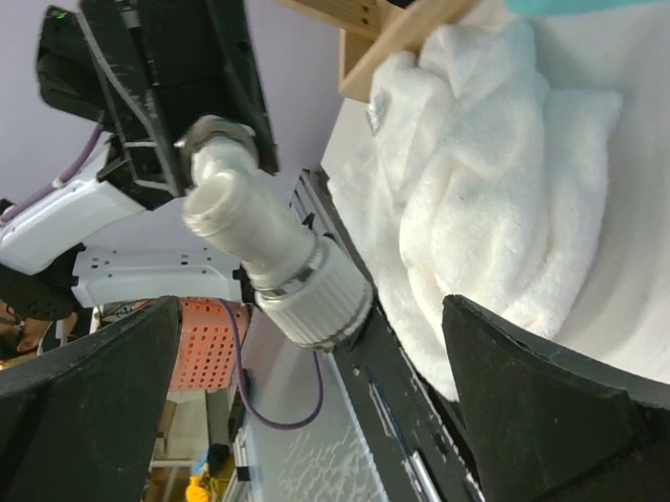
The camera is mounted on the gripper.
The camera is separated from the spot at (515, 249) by 11.1 inches.
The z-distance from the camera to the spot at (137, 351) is 4.3 inches.
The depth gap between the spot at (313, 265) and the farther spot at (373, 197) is 16.8 inches.
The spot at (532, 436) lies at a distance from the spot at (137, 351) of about 3.5 inches.
